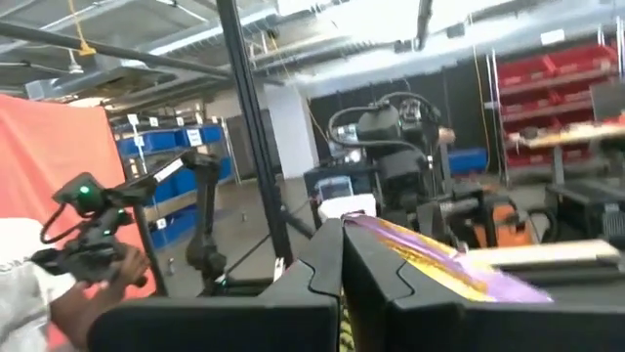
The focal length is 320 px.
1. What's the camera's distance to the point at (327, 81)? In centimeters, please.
509.9
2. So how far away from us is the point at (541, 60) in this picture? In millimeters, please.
3384
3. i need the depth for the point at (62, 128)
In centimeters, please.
192.6
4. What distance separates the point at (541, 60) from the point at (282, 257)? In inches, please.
153.6
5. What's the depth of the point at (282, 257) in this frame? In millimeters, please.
782
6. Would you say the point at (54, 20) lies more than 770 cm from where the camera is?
no
